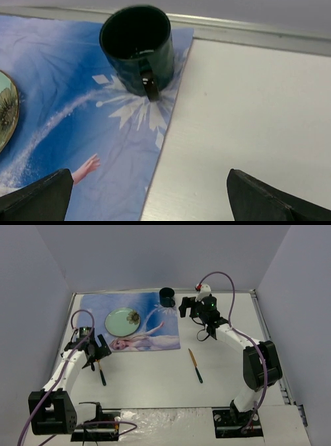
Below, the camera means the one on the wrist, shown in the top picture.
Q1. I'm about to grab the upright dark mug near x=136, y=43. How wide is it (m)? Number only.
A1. 0.084

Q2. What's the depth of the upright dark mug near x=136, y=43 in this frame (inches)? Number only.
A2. 14.5

